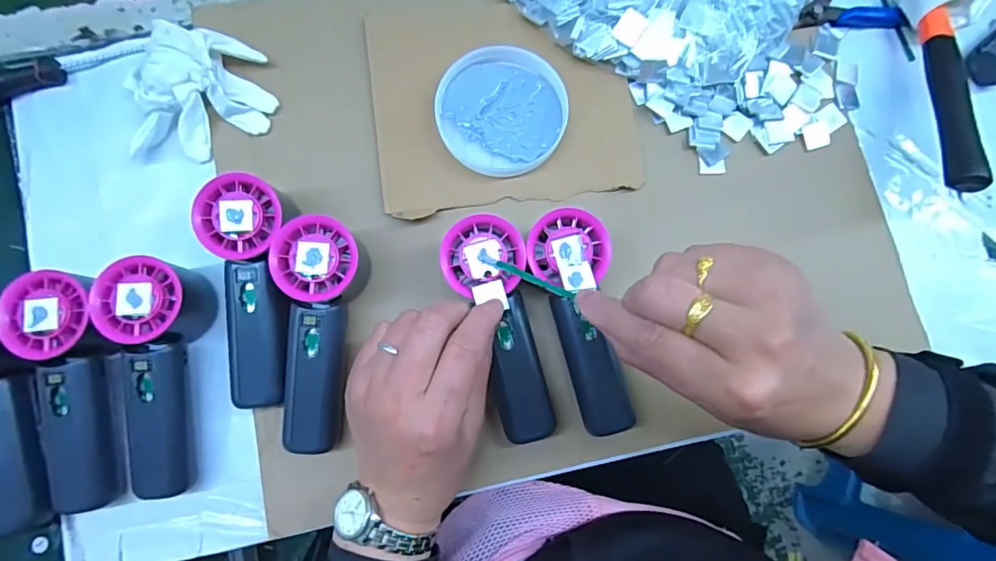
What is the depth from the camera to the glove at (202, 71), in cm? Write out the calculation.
Edges: (133, 99), (278, 100)
Physical span parallel to the image plane ≈ 10.9 cm
Span in pixels = sqrt((278 - 133)^2 + (100 - 99)^2) = 145 px
Focal length ≈ 480 px
Distance = focal length * physical span / span in pixels = 480 * 10.9 / 145 = 36.1 cm
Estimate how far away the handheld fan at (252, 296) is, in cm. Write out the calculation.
Edges: (226, 172), (280, 403)
Physical span parallel to the image plane ≈ 16.5 cm
Span in pixels = sqrt((280 - 226)^2 + (403 - 172)^2) = 237 px
Distance = focal length * physical span / span in pixels = 480 * 16.5 / 237 = 33.4 cm
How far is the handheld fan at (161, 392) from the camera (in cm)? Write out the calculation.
Edges: (148, 256), (148, 498)
Physical span parallel to the image plane ≈ 16.6 cm
Span in pixels = 498 - 256 = 242 px
Distance = focal length * physical span / span in pixels = 480 * 16.6 / 242 = 32.9 cm
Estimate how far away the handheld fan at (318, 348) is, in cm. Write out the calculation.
Edges: (318, 214), (318, 454)
Physical span parallel to the image plane ≈ 16.6 cm
Span in pixels = 454 - 214 = 240 px
Distance = focal length * physical span / span in pixels = 480 * 16.6 / 240 = 33.2 cm
